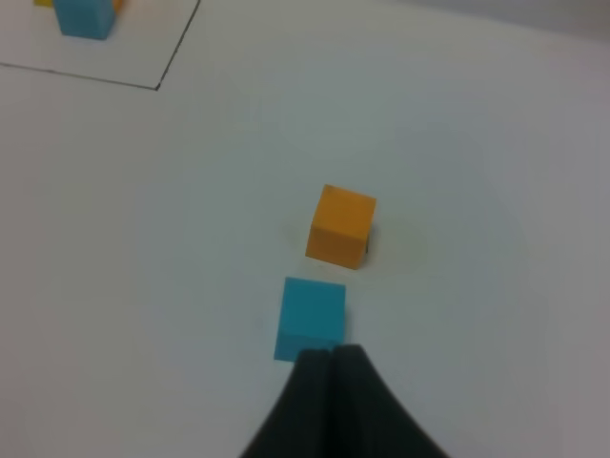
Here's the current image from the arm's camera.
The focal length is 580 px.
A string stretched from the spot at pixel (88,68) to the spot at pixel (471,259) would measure 36.7 centimetres.
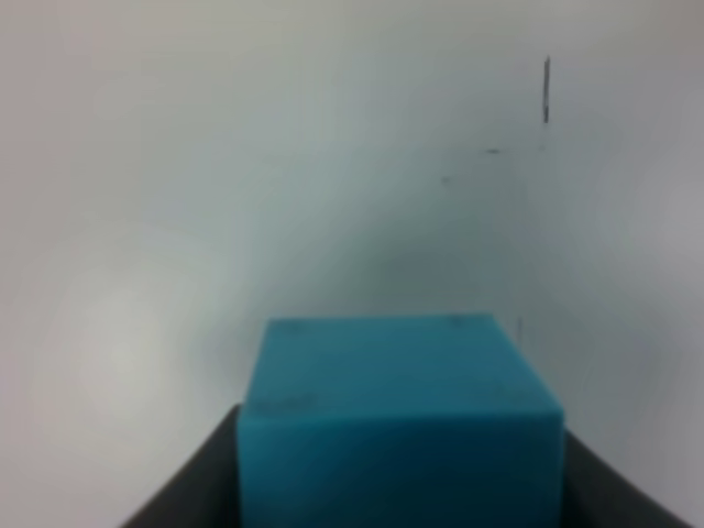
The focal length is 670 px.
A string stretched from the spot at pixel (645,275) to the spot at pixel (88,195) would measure 17.9 centimetres.
